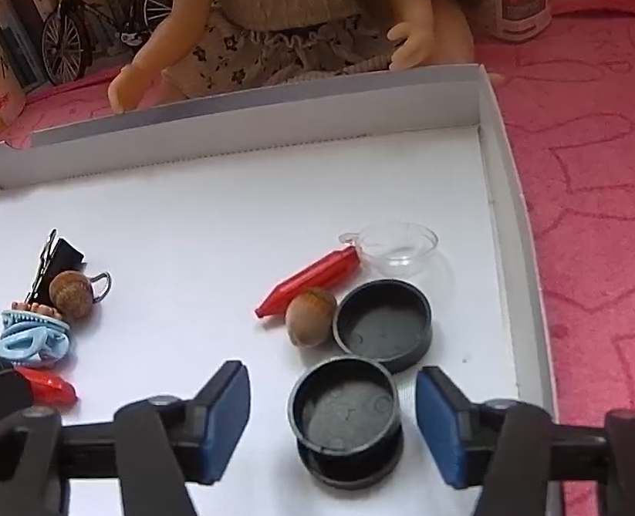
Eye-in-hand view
Compute the norm of the vector from the point at column 187, row 254 to the point at column 308, row 500.
A: 2.5 inches
B: 4.9 inches
Answer:
B
Is the point at column 109, row 217 nearer to the point the photo was taken from than the point at column 297, row 396?
A: Yes
B: No
Answer:
B
Depth of the point at column 187, row 254 from the viewer?
A: 9.9 inches
B: 6.3 inches
C: 15.5 inches
D: 24.4 inches
Answer:
A
In the actual world, the point at column 109, row 217 is how far from the point at column 386, row 173?
A: 9.8 inches
B: 5.6 inches
Answer:
B
depth from camera for the point at column 430, row 499
A: 16.5 inches
B: 26.6 inches
C: 10.2 inches
D: 6.3 inches
Answer:
D
What's the 3D distance the point at column 329, row 176 to the point at column 297, row 396?
A: 4.7 inches
B: 2.4 inches
C: 17.6 inches
D: 9.1 inches
Answer:
A
How far does the point at column 308, row 500 lie from the point of view of this shot?
A: 6.7 inches
B: 11.2 inches
C: 2.3 inches
D: 4.0 inches
Answer:
A
